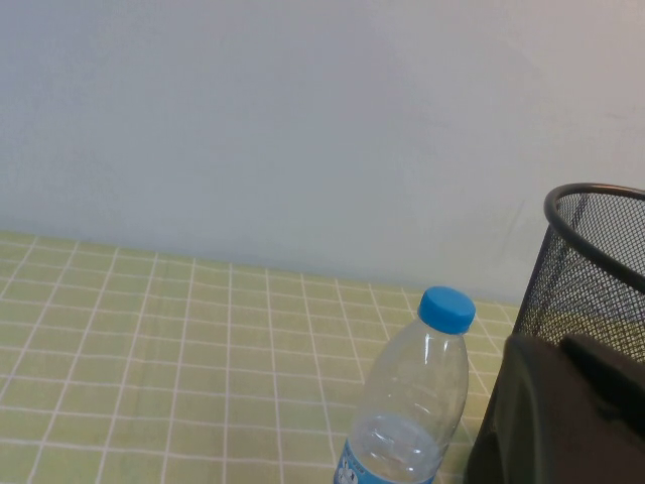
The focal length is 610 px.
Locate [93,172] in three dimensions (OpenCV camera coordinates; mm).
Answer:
(-266, -92, 724)

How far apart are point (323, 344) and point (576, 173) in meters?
0.412

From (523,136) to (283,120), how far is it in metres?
0.301

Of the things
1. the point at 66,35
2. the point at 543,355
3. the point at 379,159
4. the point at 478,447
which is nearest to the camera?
the point at 543,355

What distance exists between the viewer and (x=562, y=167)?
0.793 meters

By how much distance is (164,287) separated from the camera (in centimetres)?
70.3

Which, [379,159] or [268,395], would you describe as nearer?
[268,395]

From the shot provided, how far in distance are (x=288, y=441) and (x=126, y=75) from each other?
428 mm

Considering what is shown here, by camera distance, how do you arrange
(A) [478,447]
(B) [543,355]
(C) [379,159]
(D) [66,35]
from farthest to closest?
1. (C) [379,159]
2. (D) [66,35]
3. (A) [478,447]
4. (B) [543,355]

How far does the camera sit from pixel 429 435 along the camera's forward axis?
0.372m

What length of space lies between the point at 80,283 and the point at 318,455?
0.337 meters

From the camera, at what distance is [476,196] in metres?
0.798

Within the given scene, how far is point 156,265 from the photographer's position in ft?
2.439

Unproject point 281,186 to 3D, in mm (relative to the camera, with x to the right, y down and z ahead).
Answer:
(-46, -80, 756)

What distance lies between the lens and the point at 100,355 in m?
0.578

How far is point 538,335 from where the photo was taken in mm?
435

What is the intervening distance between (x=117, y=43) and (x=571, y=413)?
26.40 inches

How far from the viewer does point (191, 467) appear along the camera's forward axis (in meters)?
0.482

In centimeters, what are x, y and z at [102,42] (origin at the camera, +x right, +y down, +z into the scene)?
(-23.0, -22.1, 65.4)

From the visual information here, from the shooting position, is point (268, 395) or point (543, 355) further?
point (268, 395)

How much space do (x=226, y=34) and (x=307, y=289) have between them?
0.313m

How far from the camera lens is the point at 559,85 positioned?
2.414ft
